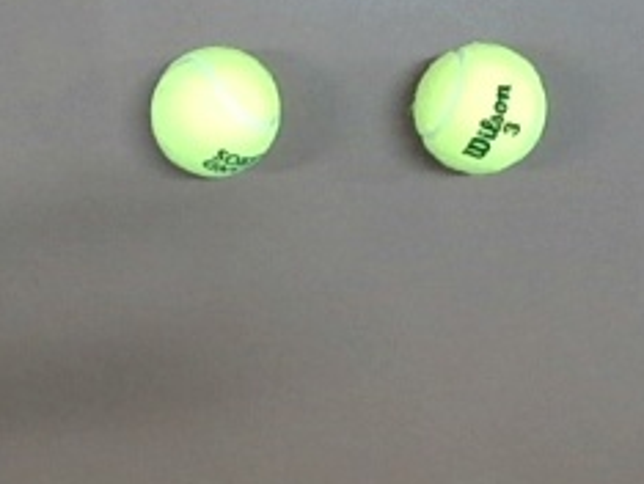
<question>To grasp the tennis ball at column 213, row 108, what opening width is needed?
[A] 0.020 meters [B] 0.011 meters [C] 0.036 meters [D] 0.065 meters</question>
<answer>D</answer>
